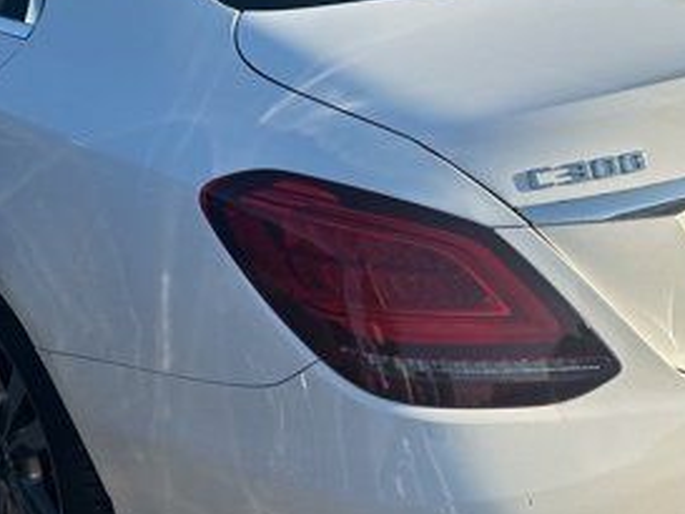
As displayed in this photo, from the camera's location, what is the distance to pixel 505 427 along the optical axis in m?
1.67

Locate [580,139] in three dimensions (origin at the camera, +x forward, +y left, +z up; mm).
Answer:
(1718, -328, 163)

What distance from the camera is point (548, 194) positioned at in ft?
5.51

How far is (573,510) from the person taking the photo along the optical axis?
1.70 meters

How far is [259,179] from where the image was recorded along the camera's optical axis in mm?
1747

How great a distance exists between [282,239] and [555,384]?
1.38 ft

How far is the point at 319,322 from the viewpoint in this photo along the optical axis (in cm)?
169

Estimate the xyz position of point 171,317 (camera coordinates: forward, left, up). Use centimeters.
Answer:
(184, 25, -9)

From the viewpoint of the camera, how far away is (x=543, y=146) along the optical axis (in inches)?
66.8

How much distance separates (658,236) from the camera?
1744mm

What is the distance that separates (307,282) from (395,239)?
0.45 feet

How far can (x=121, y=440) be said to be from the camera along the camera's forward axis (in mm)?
1992

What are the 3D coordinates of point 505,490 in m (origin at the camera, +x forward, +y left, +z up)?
(1.66, -0.21, -0.31)

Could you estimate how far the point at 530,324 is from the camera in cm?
168
